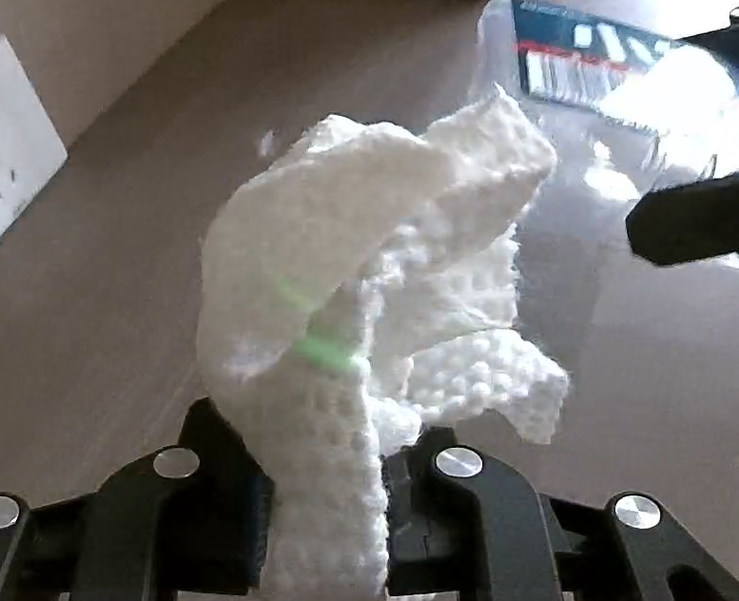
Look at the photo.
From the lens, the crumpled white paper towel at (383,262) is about 81 mm away.
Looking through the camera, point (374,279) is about 81 mm away.
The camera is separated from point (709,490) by 184 mm.
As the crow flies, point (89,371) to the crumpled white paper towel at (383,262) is 185 mm.
